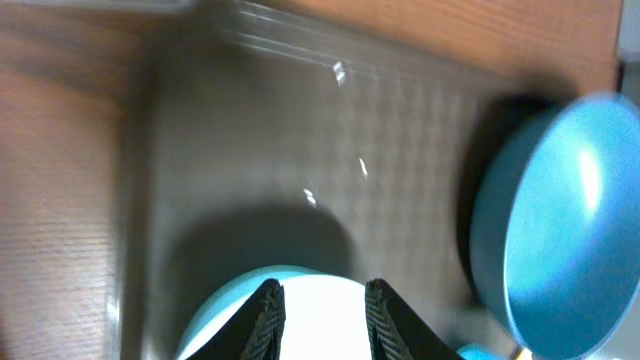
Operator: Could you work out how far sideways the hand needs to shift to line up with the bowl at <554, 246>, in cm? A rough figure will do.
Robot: right 22
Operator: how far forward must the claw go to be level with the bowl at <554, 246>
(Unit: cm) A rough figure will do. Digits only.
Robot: 17
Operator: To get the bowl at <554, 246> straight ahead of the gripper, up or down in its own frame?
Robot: down
